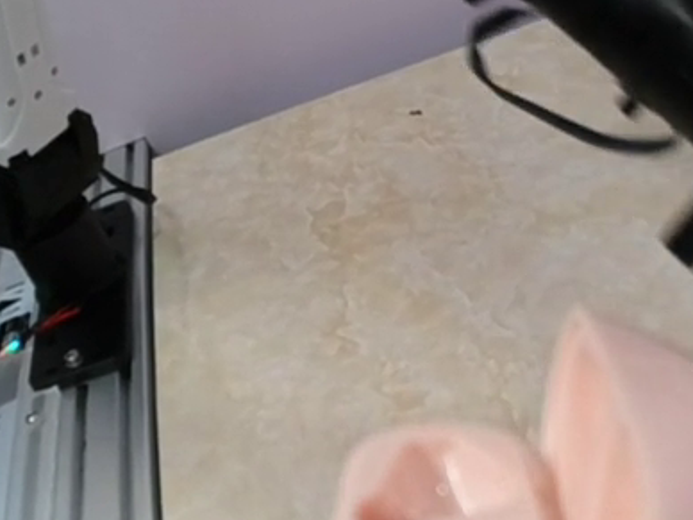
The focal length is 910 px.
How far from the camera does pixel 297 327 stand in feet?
1.82

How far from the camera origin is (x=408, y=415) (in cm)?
47.2

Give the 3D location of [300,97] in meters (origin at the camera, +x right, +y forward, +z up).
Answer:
(-0.044, 0.850, 0.153)

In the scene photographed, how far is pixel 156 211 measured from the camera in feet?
2.36

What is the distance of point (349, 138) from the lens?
0.72m

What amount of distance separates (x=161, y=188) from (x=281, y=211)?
137 mm

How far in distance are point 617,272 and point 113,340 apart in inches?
12.48

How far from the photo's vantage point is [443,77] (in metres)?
0.76

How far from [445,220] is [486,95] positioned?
161mm

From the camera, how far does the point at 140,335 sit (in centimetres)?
59.7

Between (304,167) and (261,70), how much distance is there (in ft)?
0.55

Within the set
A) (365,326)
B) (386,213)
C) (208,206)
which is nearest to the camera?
(365,326)

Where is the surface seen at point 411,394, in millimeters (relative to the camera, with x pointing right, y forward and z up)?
(34, 482, -71)

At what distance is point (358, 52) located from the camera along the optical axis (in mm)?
835

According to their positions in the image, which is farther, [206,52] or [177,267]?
[206,52]

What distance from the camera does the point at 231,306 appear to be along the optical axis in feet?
1.94

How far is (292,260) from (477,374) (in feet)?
0.59

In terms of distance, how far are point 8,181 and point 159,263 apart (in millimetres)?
139

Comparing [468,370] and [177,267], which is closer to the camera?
[468,370]

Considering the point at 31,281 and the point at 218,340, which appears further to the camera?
the point at 31,281

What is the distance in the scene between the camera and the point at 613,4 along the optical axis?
23.8cm

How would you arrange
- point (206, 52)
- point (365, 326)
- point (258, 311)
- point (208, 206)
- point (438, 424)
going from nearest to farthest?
point (438, 424) → point (365, 326) → point (258, 311) → point (208, 206) → point (206, 52)

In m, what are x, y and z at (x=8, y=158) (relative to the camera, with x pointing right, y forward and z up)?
(-0.204, 0.532, 0.059)
